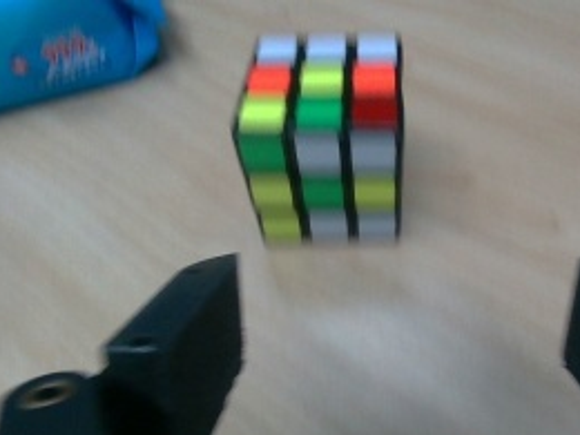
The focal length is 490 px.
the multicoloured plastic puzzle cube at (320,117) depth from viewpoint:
15 centimeters
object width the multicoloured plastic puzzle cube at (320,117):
5 centimeters
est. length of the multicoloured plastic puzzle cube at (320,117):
8 centimeters
